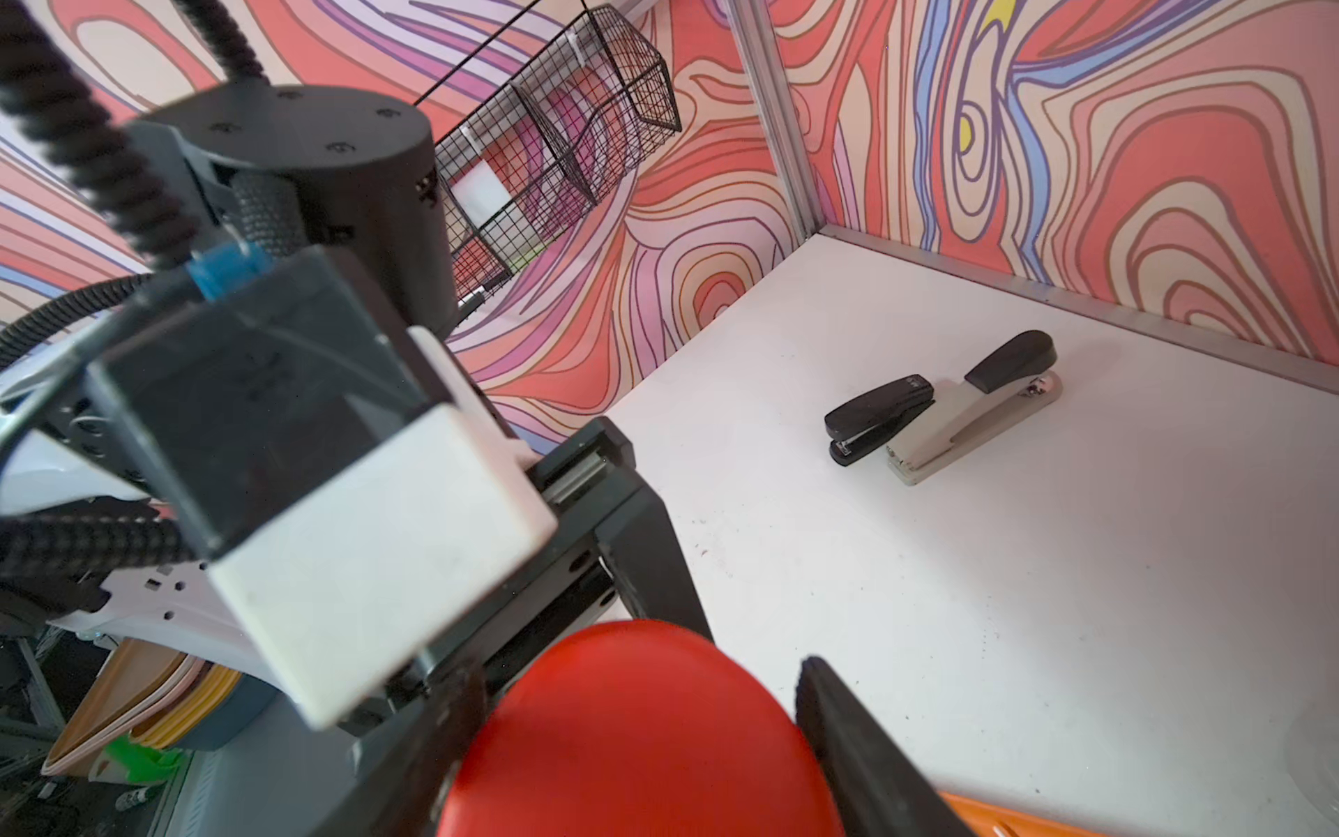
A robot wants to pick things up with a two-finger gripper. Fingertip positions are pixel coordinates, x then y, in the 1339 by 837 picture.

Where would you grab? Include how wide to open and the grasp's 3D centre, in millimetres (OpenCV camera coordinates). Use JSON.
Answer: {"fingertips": [[946, 383], [992, 441]], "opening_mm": 71, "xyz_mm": [282, -6, 411]}

